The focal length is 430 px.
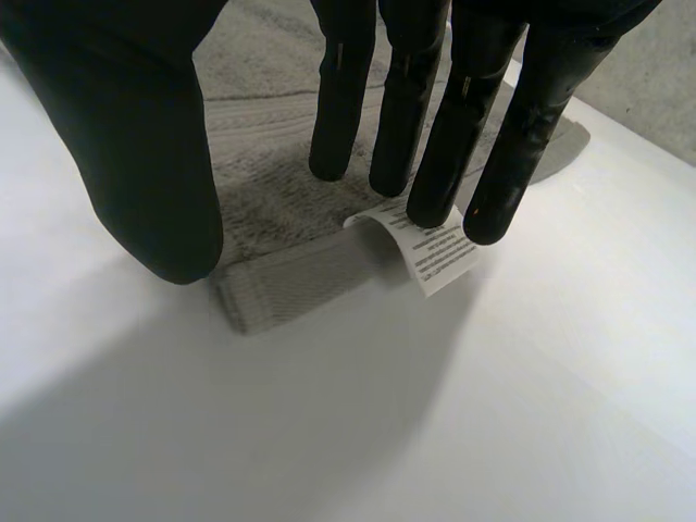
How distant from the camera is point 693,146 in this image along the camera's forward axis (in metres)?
0.536

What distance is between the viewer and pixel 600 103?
0.568 meters

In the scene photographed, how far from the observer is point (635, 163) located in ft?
1.630

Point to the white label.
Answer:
[435, 256]
